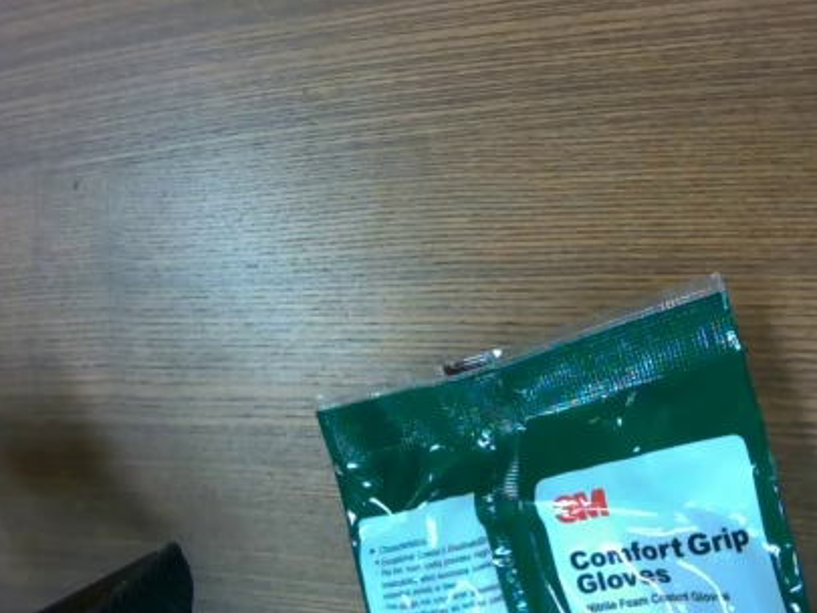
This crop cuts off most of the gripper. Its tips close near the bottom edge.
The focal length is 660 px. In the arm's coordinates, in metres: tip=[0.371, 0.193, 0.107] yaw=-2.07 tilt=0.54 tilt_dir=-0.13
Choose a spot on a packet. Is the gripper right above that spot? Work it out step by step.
Packet: pixel (577, 561)
Spot straight below the gripper: (577, 491)
Offset right in the picture ≈ 0.000 m
Offset up in the picture ≈ -0.021 m
Picture right, in the arm's axes = (cos(yaw), sin(yaw)) = (cos(-2.07), sin(-2.07)) = (-0.479, -0.878)
Picture up, in the arm's axes = (-sin(yaw), cos(yaw)) = (0.878, -0.479)
Move = offset right × picture right + offset up × picture up = 0.000 × (-0.479, -0.878) + (-0.021) × (0.878, -0.479) = (-0.018, 0.010) m
Target = tip + move = (0.371, 0.193) + (-0.018, 0.010) = (0.353, 0.203) m
Length of the move = √((-0.018)² + 0.010²) = 0.021 m
Lined up (within 0.02 m)? 0.021 ≥ 0.02, so no
